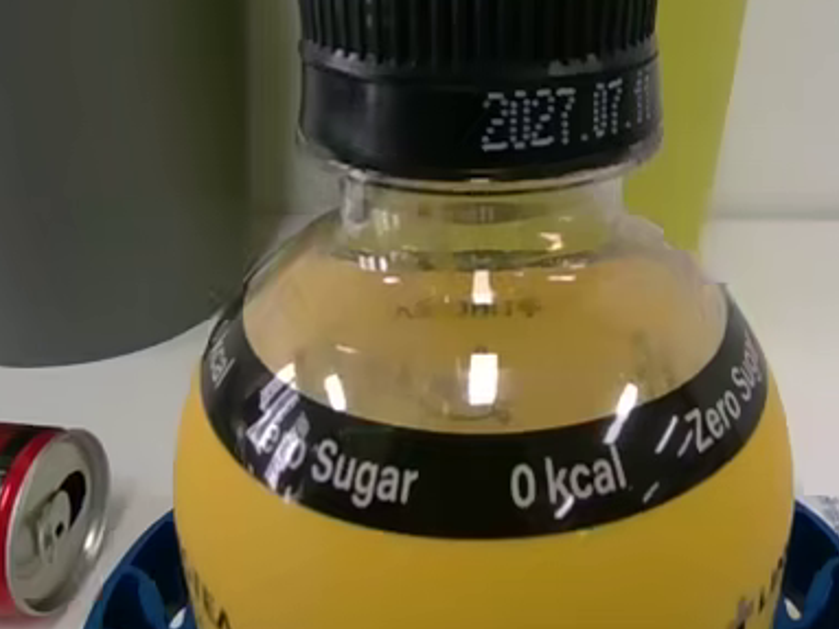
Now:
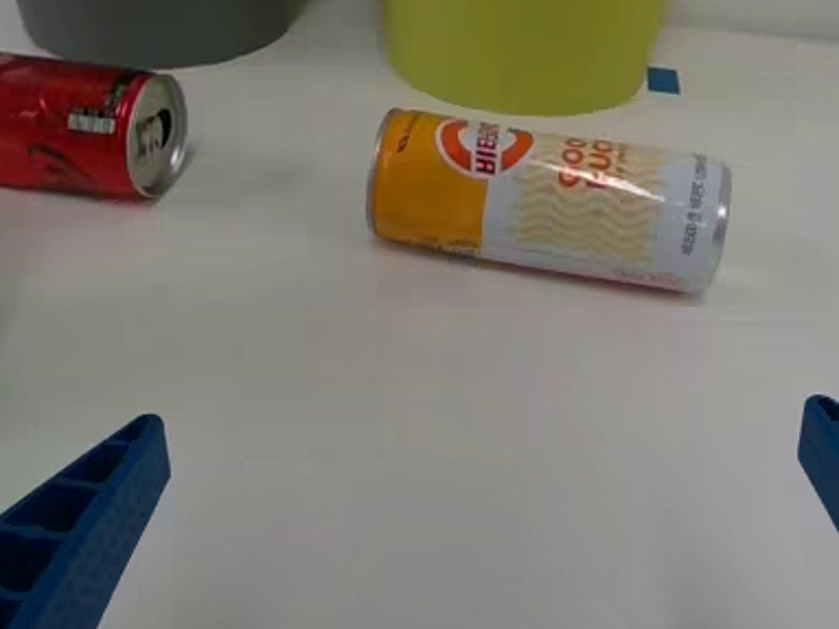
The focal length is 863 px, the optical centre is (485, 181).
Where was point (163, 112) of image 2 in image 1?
[71, 479]
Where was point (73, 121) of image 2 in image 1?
out of view
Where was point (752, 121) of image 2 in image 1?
[832, 350]
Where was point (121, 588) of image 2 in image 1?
out of view
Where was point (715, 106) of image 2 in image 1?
[781, 332]
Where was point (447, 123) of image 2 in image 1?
hidden
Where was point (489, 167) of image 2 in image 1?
hidden
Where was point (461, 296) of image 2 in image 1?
out of view
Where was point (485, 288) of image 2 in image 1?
out of view
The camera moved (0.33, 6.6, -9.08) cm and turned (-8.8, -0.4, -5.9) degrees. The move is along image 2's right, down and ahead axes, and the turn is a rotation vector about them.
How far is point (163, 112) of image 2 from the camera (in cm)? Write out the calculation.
In image 1: (71, 479)
Lens distortion: small
Corrected for the turn = (71, 479) rotated by (8.8, 0.4, 5.9) degrees = (72, 295)
Parallax in y = 295 - 112 = 183 px
Pixels from centre = 295 - 181 = 114 px
Depth = (focal length * move down - pixels from centre * move ahead) / parallax = (863 * 6.6 - 114 * (-9.08)) / 183 = (5695.8 - (-1035.12)) / 183 = 6730.92 / 183 = 36.8 cm
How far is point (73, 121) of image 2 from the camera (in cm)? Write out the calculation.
In image 1: out of view, so can't triangulate
Estimated depth ~ 33.8 cm
